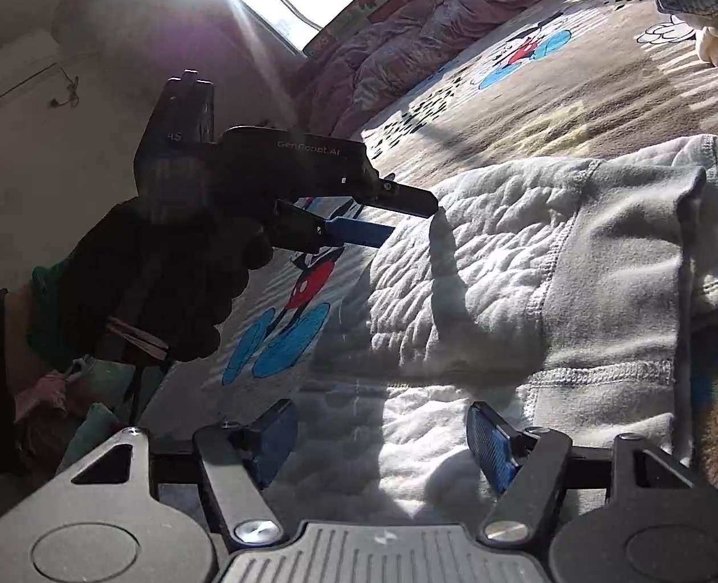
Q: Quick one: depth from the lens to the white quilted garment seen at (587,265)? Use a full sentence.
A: Looking through the camera, the white quilted garment seen at (587,265) is about 15.3 centimeters away.
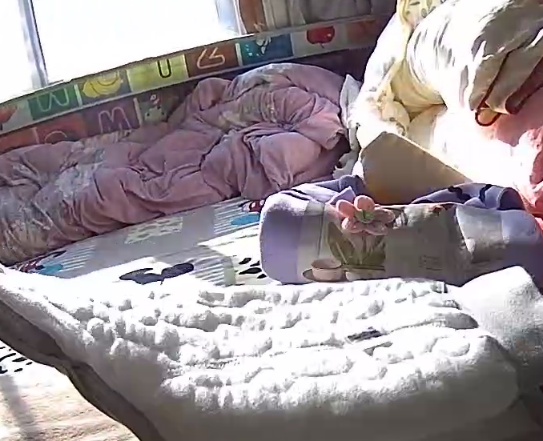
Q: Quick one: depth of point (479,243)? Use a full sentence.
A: Looking through the camera, point (479,243) is about 41.9 centimeters away.
